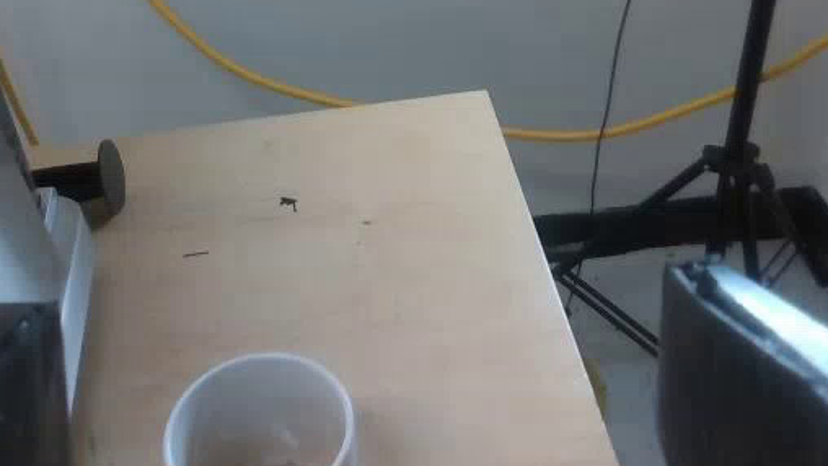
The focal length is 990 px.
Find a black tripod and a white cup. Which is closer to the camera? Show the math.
Black tripod: pixel (758, 46), depth ~ 104.3 cm
White cup: pixel (196, 417), depth ~ 43.8 cm
Depths: 43.8 < 104.3
Answer: white cup
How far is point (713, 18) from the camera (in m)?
1.159
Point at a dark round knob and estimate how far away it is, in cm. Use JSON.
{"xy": [101, 180], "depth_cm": 64.9}
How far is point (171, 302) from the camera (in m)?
0.606
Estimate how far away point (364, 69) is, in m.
1.219
